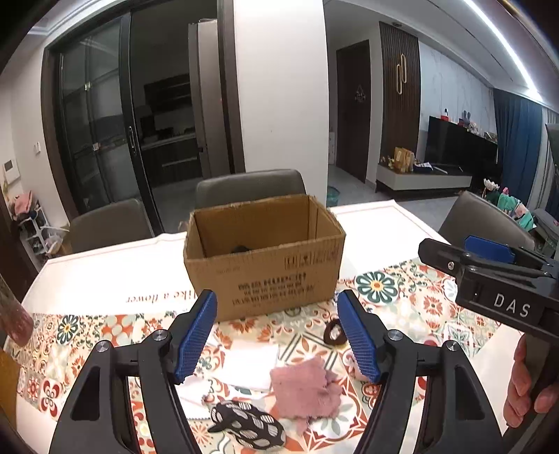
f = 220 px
Estimate the camera's range to pixel (443, 171).
about 2.23 m
More than 0.63 m between the camera and pixel (291, 118)?
yes
Quick one: depth of pixel (325, 295)?
about 0.37 m
depth of pixel (154, 198)
about 2.73 m
depth from camera for pixel (126, 261)
about 0.50 m
How far off is pixel (389, 360) from whoever took this picture?
about 0.06 m
Estimate the real-world distance between pixel (389, 360) and pixel (291, 118).
about 1.42 m
